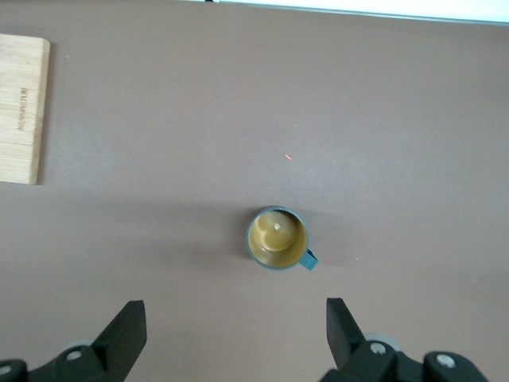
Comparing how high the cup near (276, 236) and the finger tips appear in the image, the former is higher.
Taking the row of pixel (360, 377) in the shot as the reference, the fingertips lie above it.
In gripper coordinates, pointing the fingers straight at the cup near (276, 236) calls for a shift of 5 cm to the right and 5 cm down.
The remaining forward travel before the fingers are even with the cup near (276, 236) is 32 cm.
